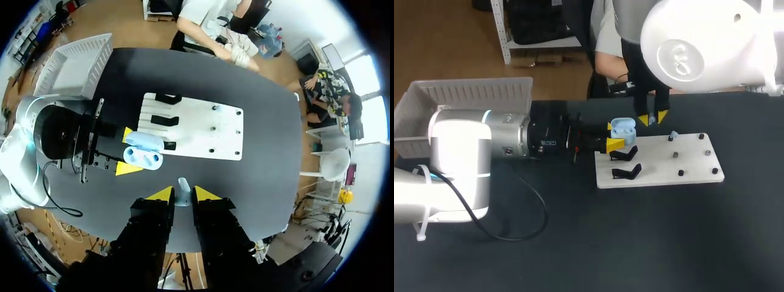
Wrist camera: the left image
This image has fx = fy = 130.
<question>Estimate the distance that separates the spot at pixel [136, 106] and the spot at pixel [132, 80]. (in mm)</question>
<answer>Just about 89 mm.</answer>
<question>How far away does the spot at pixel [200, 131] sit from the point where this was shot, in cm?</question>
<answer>Approximately 34.4 cm.</answer>
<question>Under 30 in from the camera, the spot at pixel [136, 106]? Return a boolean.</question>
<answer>True</answer>
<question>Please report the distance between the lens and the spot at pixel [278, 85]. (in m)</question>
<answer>Its depth is about 0.429 m.</answer>
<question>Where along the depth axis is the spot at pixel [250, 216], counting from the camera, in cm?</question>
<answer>Roughly 35.5 cm from the viewpoint.</answer>
